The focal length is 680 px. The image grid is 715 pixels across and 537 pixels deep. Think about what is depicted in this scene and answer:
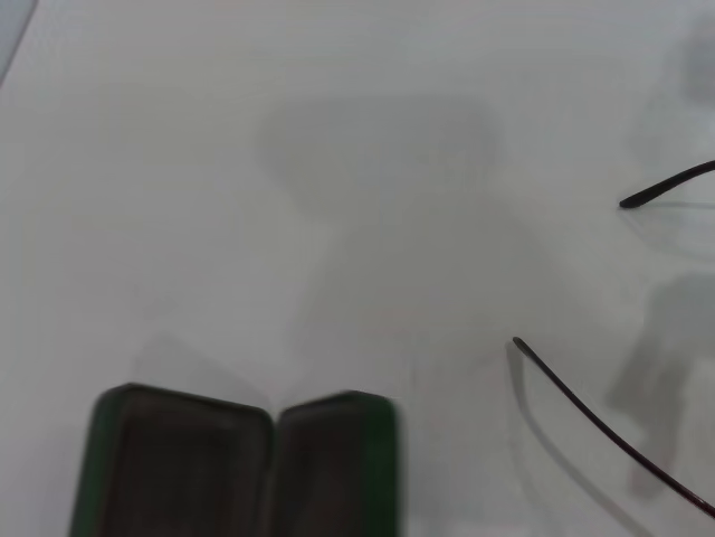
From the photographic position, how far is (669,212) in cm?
26.4

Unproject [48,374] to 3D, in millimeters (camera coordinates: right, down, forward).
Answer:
(-124, 42, 282)

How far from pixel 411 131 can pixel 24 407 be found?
197 mm

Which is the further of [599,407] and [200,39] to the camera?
[200,39]

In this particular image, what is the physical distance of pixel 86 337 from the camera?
28.5 cm

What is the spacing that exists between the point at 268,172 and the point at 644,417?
7.00 inches

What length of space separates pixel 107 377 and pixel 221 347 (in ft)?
0.16

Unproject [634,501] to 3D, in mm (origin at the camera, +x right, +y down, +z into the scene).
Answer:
(95, 77, 230)

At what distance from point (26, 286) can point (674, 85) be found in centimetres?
28.6

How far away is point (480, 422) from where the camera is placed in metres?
0.25

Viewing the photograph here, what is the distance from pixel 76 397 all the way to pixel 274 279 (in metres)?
0.09

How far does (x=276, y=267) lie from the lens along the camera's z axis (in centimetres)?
28.3

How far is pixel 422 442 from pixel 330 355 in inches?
1.90

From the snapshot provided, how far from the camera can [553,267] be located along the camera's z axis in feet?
0.86

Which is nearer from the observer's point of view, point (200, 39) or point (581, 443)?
point (581, 443)

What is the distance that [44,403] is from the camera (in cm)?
27.8

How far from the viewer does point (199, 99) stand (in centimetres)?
31.9

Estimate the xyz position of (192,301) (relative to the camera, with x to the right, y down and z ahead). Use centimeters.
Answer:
(-6.5, 1.2, 28.3)

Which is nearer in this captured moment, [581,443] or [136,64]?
[581,443]

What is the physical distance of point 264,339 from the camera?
0.27m

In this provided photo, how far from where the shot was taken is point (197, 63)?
327 millimetres
